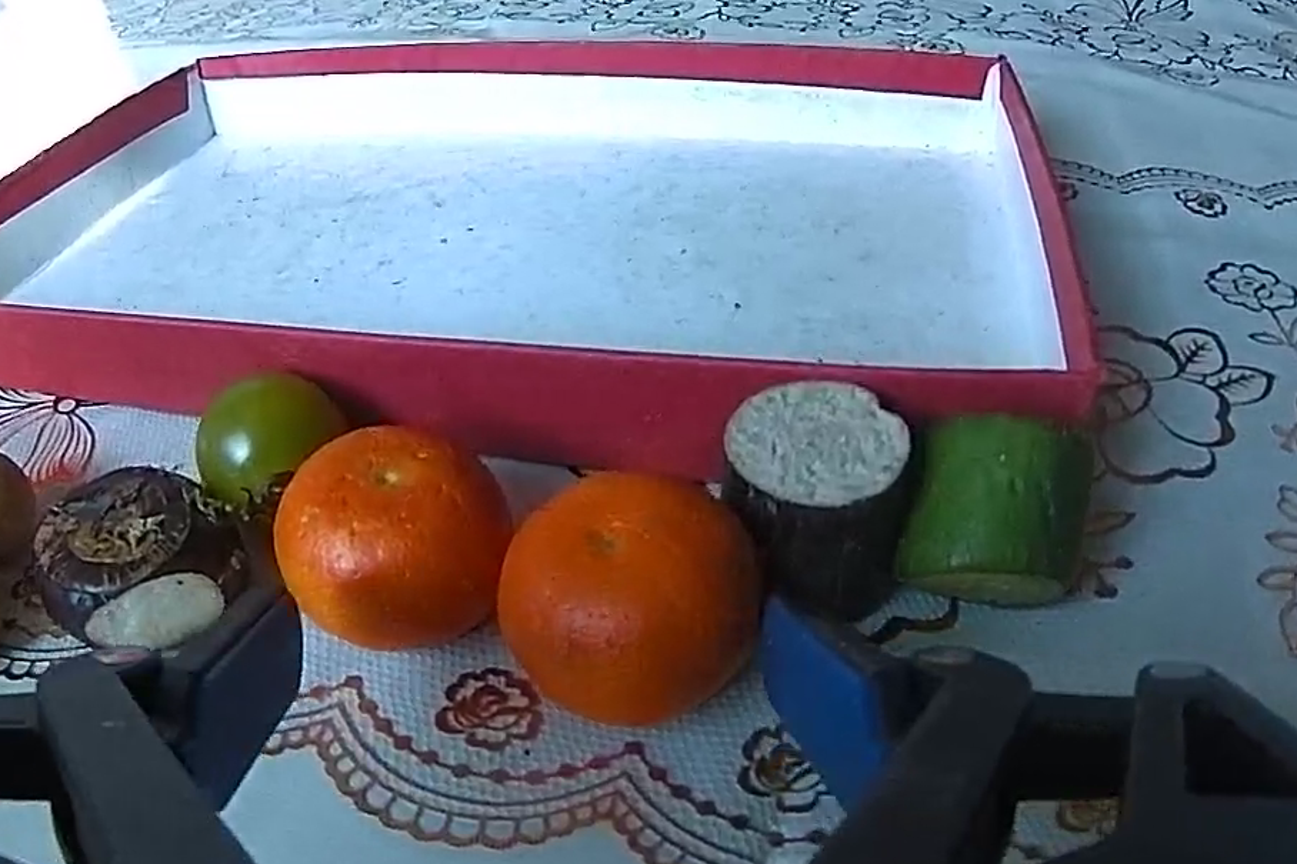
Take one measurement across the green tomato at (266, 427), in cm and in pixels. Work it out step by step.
Real span ≈ 3.1 cm
Opposite edges: (205, 489), (312, 382)
Span in pixels = √((312 - 205)² + (489 - 382)²) = 151 px
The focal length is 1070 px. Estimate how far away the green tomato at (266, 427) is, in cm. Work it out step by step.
Depth = focal length · real span / span in pixels = 1070 · 3.1 / 151 = 22.0 cm
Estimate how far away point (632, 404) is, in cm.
20.9
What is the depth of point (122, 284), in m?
0.324
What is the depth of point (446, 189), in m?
0.354
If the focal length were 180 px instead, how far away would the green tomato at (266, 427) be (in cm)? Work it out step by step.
Depth = focal length · real span / span in pixels = 180 · 3.1 / 151 = 3.7 cm
